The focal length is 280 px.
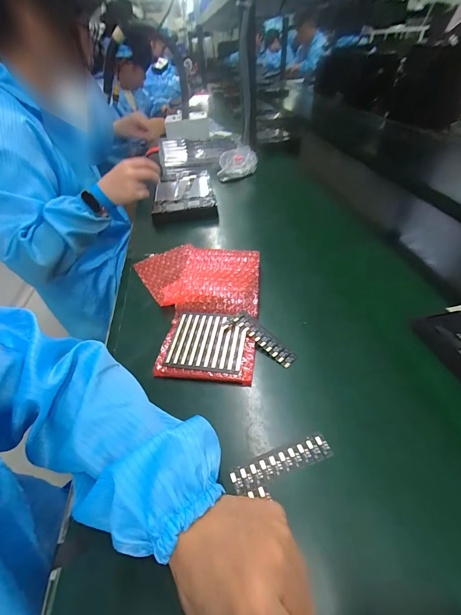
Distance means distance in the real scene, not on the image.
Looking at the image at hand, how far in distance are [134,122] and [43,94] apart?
0.775 feet

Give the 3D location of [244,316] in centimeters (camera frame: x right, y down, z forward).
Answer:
(2.0, 1.2, 38.0)

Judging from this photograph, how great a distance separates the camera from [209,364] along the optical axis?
13.45 inches

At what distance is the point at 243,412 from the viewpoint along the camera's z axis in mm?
306

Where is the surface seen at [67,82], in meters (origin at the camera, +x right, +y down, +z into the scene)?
(-0.307, -0.425, 0.522)

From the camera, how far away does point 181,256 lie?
1.742ft

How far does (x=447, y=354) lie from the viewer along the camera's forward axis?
0.321 metres

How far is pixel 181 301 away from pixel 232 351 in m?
0.118

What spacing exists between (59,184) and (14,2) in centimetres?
27.2

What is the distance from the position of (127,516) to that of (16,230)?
52.0 centimetres

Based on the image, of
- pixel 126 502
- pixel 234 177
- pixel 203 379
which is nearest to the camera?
pixel 126 502

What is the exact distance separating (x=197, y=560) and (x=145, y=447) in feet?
0.253

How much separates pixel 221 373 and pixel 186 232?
0.416m

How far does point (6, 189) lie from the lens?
0.495 meters

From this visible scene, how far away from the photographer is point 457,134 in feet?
3.104

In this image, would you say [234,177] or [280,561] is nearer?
[280,561]

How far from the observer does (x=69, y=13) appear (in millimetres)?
461

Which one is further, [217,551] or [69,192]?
[69,192]

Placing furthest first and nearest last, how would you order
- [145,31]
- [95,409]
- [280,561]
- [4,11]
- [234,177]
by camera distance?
[145,31]
[234,177]
[4,11]
[95,409]
[280,561]

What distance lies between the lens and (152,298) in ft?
1.490

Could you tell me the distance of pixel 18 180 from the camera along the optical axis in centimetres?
49.9

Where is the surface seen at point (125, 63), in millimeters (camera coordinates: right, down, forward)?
(-461, -1068, 1212)

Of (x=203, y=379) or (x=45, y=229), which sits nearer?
(x=203, y=379)
